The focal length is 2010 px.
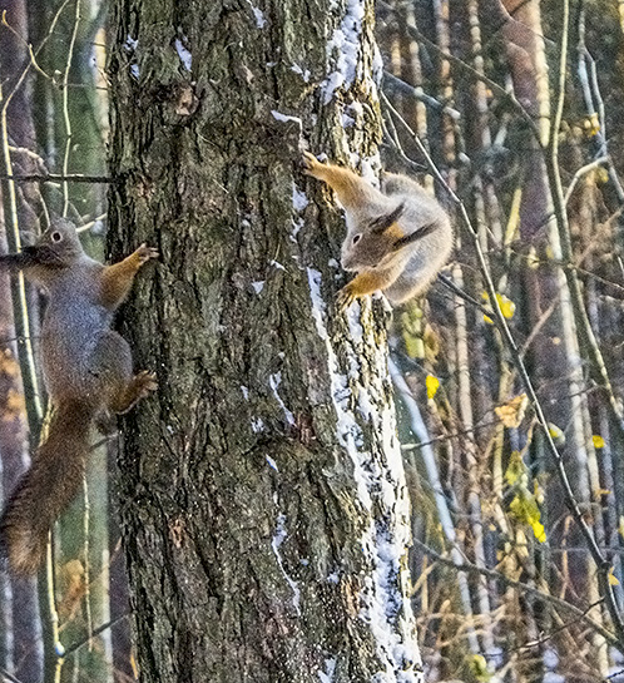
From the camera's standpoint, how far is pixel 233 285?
436 centimetres

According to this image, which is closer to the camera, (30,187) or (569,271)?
(569,271)

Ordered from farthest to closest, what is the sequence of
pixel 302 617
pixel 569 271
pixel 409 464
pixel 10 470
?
pixel 10 470 > pixel 409 464 > pixel 569 271 > pixel 302 617

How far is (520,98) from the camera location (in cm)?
1875

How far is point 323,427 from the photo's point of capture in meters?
4.36

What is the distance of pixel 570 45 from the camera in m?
16.1

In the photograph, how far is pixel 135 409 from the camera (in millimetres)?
4536

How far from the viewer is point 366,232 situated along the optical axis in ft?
16.5

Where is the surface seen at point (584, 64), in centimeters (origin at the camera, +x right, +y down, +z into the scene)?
(199, -203, 1470)

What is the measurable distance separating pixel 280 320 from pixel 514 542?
8267 mm

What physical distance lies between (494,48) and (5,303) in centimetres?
519

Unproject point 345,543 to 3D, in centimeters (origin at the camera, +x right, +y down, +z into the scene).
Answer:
(7, 43, 430)

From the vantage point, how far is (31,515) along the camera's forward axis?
4.75 m

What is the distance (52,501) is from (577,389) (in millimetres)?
12903

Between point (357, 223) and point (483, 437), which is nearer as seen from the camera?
point (357, 223)

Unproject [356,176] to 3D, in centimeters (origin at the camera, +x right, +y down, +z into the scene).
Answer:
(10, -39, 472)

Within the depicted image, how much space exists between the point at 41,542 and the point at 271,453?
2.41 ft

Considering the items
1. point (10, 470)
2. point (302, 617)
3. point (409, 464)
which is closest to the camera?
point (302, 617)

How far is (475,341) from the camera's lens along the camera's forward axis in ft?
64.4

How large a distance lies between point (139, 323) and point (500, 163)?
14.9 meters

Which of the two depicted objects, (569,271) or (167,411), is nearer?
(167,411)

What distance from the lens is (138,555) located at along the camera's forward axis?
14.7ft

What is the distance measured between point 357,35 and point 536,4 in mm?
12858
